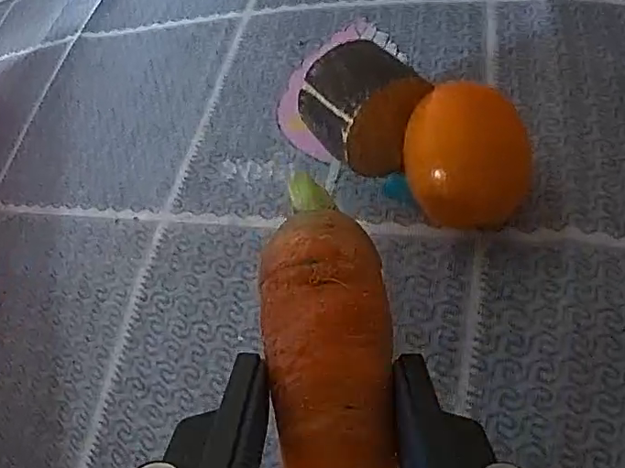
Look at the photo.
Would the orange near x=469, y=157 be on the left or right hand side of a person facing the camera head-on? Answer: Left
If you pan a magnifier downward starting at the photo's top edge, which of the orange near x=469, y=157 or the long carrot does it pass over first? Answer: The orange
Starting from the centre of the picture, which direction leads toward the orange near x=469, y=157, left or right? Answer: Right
Compared with the long carrot, does the orange near x=469, y=157 have more room between it and the photo's top edge? Answer: No
